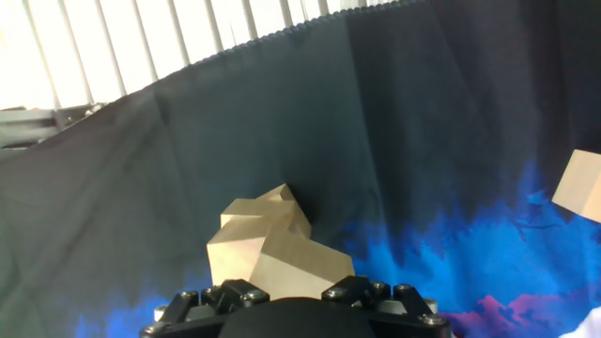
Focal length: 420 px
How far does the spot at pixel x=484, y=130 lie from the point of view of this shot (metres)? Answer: 0.454 metres
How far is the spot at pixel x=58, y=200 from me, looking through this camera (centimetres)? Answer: 50.4 centimetres
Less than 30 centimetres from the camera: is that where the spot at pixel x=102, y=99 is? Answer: No
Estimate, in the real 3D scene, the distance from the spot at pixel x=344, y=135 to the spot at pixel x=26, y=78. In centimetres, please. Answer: 36.8 centimetres
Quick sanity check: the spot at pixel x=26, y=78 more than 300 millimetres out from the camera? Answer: Yes
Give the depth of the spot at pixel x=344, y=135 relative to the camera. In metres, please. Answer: 0.466 metres
